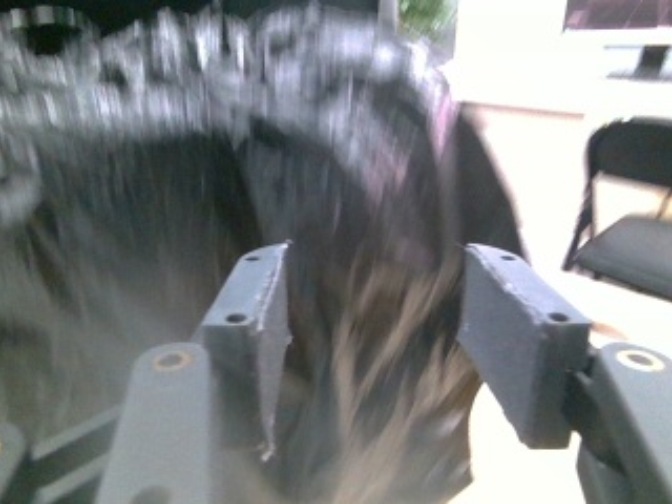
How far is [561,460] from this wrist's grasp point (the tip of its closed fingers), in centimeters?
31.5

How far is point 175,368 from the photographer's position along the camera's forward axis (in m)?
0.063

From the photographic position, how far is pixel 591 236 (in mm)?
1221

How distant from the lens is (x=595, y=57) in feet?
5.680

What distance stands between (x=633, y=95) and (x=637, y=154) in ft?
1.699

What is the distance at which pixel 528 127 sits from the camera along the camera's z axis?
1.580 m

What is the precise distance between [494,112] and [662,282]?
0.865 metres

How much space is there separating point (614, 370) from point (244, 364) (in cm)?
5.3

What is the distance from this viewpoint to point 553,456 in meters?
0.343

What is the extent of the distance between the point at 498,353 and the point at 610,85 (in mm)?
1700

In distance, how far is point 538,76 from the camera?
66.11 inches

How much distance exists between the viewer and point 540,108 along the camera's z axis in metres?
1.524

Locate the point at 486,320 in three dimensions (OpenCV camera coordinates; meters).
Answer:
(0.030, 0.014, 0.093)

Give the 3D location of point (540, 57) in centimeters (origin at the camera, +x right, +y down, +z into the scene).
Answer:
(89.2, -84.8, 198.0)

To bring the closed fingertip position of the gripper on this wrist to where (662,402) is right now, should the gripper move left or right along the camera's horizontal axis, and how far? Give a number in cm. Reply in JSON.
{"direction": "right", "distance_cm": 3.1}

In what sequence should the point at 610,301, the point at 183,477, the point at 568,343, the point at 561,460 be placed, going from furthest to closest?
1. the point at 610,301
2. the point at 561,460
3. the point at 568,343
4. the point at 183,477

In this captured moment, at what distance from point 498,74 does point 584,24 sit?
0.320 meters

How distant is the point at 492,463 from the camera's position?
34.1 cm

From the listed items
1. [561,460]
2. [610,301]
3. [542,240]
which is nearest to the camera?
[561,460]

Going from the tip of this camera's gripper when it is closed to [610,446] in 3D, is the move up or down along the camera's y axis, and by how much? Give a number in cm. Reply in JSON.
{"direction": "down", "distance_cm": 1.9}

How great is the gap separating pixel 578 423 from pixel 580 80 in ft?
5.945

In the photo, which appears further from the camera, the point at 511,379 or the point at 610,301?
the point at 610,301

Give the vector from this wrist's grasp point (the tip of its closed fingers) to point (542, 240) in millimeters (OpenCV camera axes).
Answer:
(764, -50, 1591)

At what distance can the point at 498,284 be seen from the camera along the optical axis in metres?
0.086

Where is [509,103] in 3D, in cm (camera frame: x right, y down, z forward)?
(60.6, -51.9, 159.4)

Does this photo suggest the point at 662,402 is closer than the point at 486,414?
Yes

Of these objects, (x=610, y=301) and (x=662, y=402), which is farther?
(x=610, y=301)
